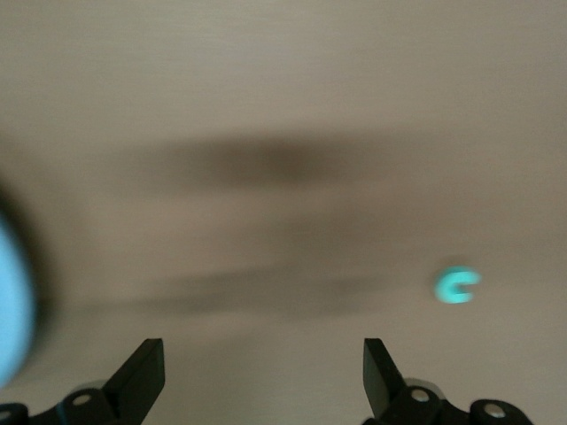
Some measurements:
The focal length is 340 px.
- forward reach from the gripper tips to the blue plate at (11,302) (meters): 0.031
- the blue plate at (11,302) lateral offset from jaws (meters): left: 0.147
